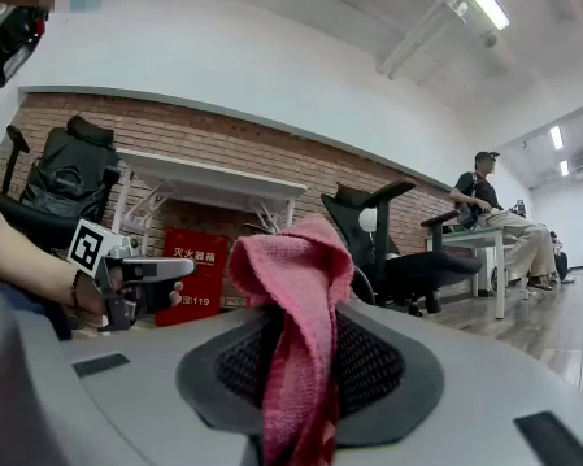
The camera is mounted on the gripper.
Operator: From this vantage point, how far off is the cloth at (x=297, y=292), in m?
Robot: The distance from the camera to the cloth at (x=297, y=292) is 0.096 m.
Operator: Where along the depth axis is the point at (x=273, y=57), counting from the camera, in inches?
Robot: Seen from the camera, the point at (x=273, y=57) lies at a depth of 55.0 in.
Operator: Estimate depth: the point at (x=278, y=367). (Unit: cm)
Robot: The point at (x=278, y=367) sits 9.6 cm from the camera.
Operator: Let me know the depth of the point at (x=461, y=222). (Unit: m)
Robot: From the viewpoint of this photo, the point at (x=461, y=222) is 1.505 m away.
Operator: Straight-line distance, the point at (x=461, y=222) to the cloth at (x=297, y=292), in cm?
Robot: Straight-line distance, the point at (x=461, y=222) to the cloth at (x=297, y=292): 216.0 cm.
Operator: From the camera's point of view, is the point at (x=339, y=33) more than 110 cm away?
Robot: yes
